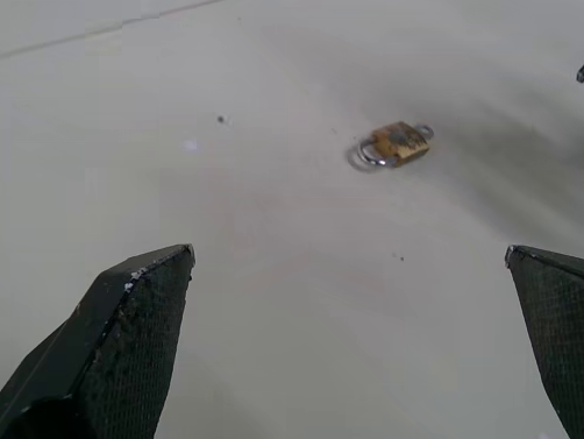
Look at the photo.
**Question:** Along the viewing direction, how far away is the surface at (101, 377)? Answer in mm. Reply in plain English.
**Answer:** It's about 61 mm away.

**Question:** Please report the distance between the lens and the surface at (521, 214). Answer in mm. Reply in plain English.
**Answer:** The surface at (521, 214) sits about 228 mm away.

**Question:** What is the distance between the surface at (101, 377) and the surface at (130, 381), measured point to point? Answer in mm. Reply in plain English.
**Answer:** Around 8 mm.

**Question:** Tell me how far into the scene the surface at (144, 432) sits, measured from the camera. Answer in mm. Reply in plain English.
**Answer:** Depth: 73 mm.

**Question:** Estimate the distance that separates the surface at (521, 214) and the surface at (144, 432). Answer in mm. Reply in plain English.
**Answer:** It's about 212 mm.

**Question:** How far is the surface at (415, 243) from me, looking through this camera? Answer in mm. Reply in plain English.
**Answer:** It's about 204 mm away.

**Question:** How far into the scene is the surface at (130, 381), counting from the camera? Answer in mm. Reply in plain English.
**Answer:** It's roughly 69 mm from the lens.

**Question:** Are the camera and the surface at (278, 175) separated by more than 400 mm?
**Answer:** no

